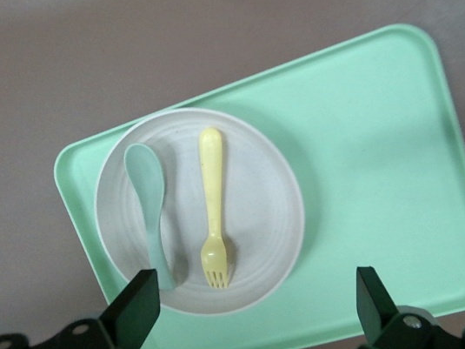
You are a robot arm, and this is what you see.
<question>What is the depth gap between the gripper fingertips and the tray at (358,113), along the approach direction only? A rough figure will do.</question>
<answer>146 mm</answer>
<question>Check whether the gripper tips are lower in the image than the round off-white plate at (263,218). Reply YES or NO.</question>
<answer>YES</answer>
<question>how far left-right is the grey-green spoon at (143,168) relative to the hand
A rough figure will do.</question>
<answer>left 115 mm</answer>
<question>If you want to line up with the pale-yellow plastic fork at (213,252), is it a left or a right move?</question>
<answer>left</answer>
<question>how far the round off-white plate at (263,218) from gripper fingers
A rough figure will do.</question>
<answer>158 mm</answer>
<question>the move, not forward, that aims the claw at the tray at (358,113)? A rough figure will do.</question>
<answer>right 82 mm / up 76 mm</answer>
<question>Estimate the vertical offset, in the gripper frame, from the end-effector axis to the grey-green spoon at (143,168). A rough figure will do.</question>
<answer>up 25 mm</answer>
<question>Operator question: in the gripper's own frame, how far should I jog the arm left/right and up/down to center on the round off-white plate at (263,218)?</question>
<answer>left 3 mm / down 24 mm</answer>
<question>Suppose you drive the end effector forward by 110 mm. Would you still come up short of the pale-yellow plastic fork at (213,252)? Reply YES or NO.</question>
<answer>YES</answer>
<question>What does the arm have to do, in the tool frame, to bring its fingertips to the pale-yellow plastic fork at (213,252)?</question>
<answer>left 52 mm / down 57 mm / forward 154 mm</answer>
